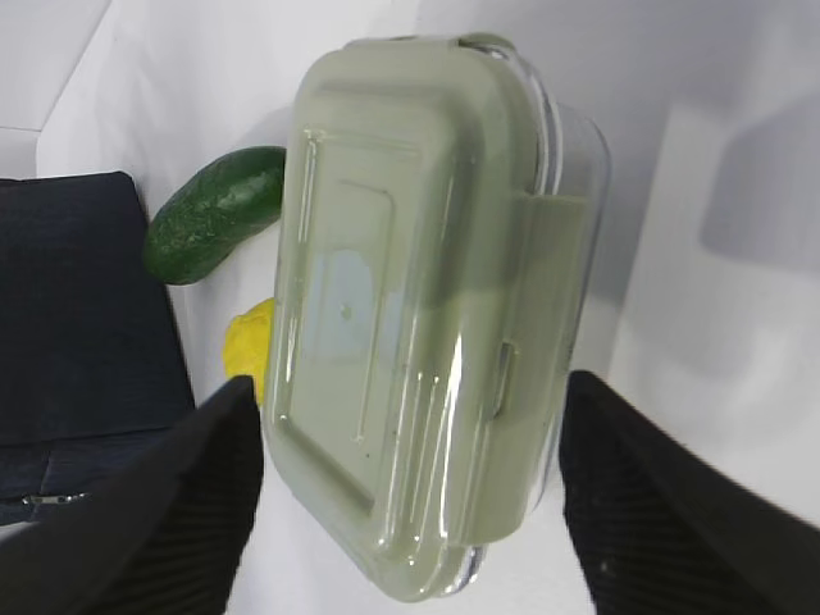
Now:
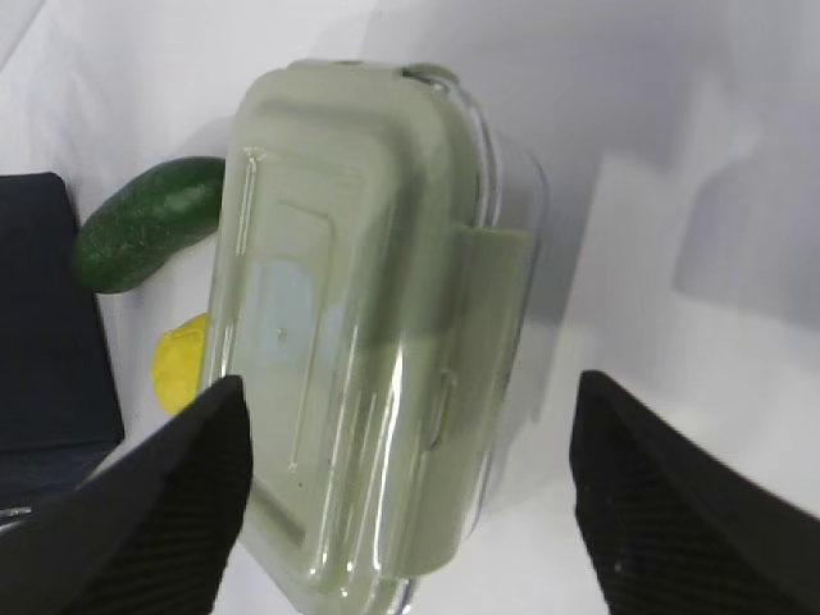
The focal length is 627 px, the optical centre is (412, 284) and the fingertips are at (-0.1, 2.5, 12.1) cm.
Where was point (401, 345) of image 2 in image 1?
[463, 317]
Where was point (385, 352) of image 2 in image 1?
[446, 325]
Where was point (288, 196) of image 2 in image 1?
[348, 175]
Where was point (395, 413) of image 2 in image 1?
[457, 383]
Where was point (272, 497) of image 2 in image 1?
[340, 468]
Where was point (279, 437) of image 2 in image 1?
[346, 411]
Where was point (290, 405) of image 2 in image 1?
[355, 381]
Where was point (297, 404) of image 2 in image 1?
[363, 379]
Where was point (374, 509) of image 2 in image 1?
[440, 479]
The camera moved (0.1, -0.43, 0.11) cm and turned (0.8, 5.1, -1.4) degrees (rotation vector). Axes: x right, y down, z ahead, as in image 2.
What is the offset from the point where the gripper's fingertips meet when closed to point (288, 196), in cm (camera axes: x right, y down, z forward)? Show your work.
Same point in image 1: (348, 175)
Lens distortion: small
Without the rotation = (348, 175) rotated by (-0.8, -5.1, 1.4) degrees = (294, 180)
Disparity in y = 180 − 196 = -16 px
Pixels from centre = 180 − 284 = -104 px
Depth = (focal length × move down − pixels from centre × move ahead) ÷ disparity = (627 × (-0.43) − (-104) × 0.11) ÷ (-16) = (-269.61 − (-11.44)) ÷ (-16) = -258.17 ÷ (-16) = 16.1 cm
Right of the camera = (x − centre x) × depth ÷ focal length = (288 − 412) × 16.1 ÷ 627 = -3.2 cm
Down from the camera = (y − centre y) × depth ÷ focal length = (196 − 284) × 16.1 ÷ 627 = -2.3 cm
From the fingertips = (right, down, depth) − fingertips = (-3.2, -2.3, 16.1) − (-0.1, 2.5, 12.1) = (-3.1, -4.8, 4.0) cm
Would closing now pinch that exact spot? no
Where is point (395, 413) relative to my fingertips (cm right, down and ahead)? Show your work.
Same point in image 1: (457, 383)
Lens distortion: small
Without the rotation = (457, 383) rotated by (-0.8, -5.1, 1.4) degrees = (399, 392)
Disparity in y = 392 − 413 = -21 px
Pixels from centre = 392 − 284 = 108 px
Depth = (focal length × move down − pixels from centre × move ahead) ÷ disparity = (627 × (-0.43) − 108 × 0.11) ÷ (-21) = (-269.61 − 11.88) ÷ (-21) = -281.49 ÷ (-21) = 13.4 cm
Right of the camera = (x − centre x) × depth ÷ focal length = (395 − 412) × 13.4 ÷ 627 = -0.4 cm
Down from the camera = (y − centre y) × depth ÷ focal length = (413 − 284) × 13.4 ÷ 627 = 2.8 cm
From the fingertips = (right, down, depth) − fingertips = (-0.4, 2.8, 13.4) − (-0.1, 2.5, 12.1) = (-0.3, 0.3, 1.3) cm
Would closing now pinch that exact spot? maybe
